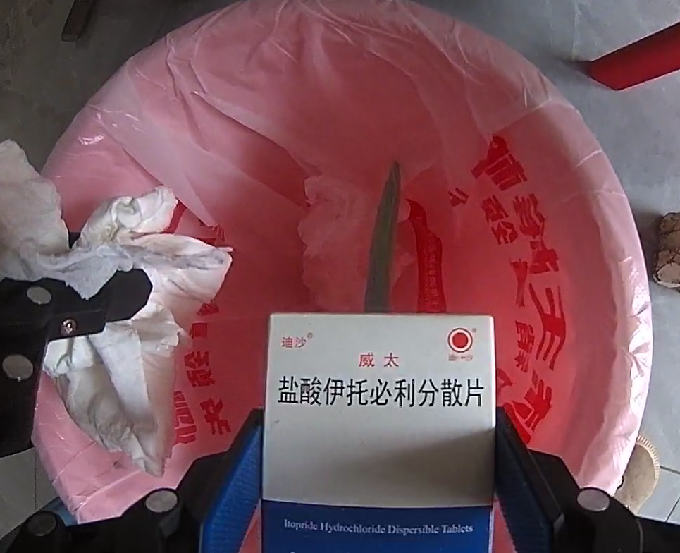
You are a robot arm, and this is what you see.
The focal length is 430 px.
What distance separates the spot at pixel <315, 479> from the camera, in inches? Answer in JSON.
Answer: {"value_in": 4.0}
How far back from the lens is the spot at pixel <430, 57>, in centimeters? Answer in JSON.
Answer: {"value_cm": 13.3}
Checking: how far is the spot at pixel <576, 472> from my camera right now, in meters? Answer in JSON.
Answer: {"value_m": 0.111}
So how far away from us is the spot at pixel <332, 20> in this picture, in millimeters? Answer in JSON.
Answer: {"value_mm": 138}
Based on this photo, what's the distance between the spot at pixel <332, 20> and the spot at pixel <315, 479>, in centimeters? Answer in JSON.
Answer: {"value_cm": 14.9}
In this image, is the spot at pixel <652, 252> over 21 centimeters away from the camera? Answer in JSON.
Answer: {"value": true}
